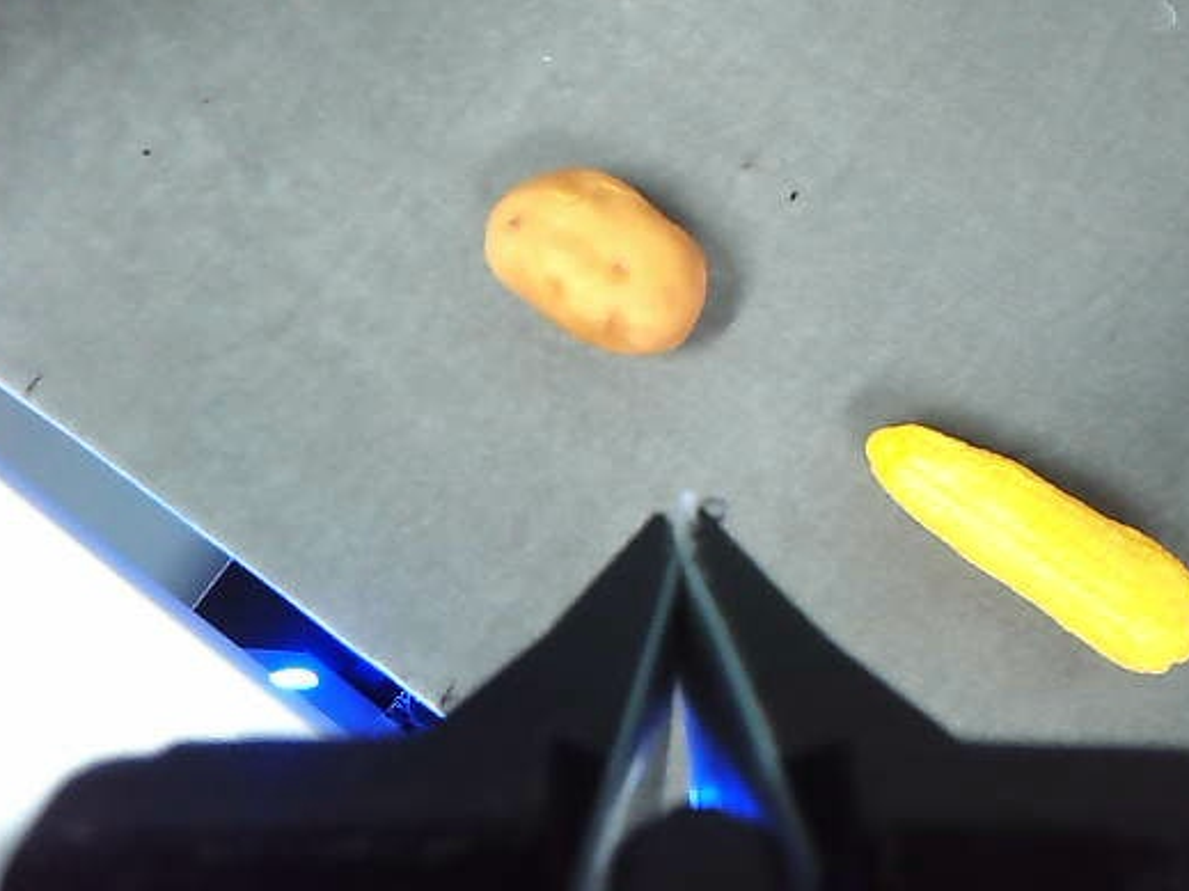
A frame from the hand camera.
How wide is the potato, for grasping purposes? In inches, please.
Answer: 2.3
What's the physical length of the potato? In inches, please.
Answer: 3.5
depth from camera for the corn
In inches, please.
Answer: 14.6
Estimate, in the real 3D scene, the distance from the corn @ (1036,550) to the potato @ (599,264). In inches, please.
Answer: 7.5
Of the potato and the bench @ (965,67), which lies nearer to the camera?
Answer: potato
